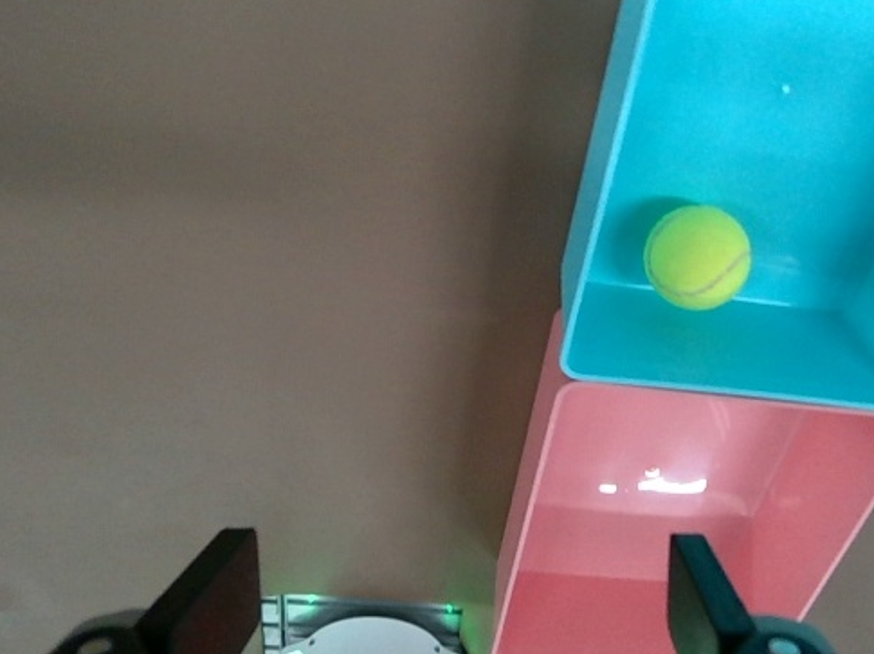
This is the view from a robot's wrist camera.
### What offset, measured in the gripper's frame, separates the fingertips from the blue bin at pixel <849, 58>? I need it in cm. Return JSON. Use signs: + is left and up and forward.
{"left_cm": -21.4, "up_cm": 17.2, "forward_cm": 27.4}

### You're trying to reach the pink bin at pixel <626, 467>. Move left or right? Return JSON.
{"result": "right"}

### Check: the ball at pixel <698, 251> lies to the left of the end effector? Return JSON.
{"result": false}

